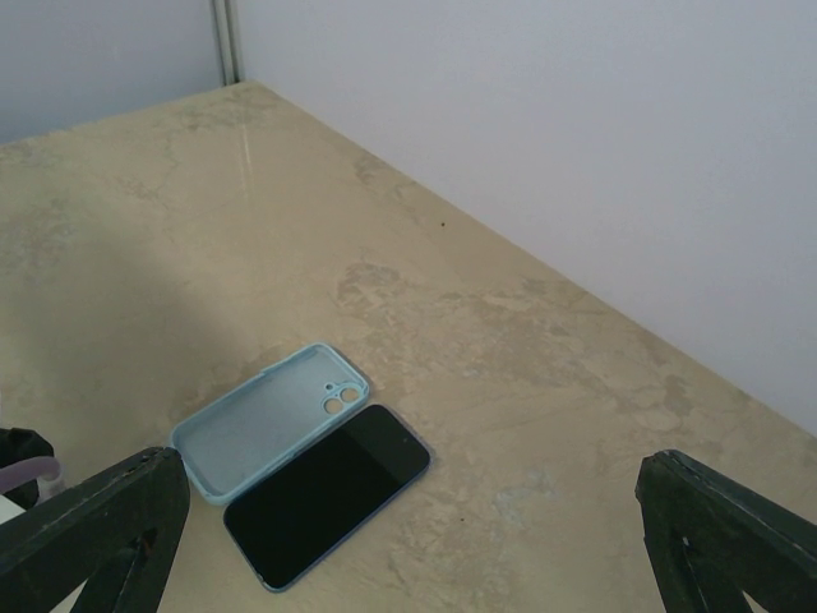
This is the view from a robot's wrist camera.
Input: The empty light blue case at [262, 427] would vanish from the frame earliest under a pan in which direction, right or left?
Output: Right
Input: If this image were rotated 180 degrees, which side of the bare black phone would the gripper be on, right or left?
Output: Left
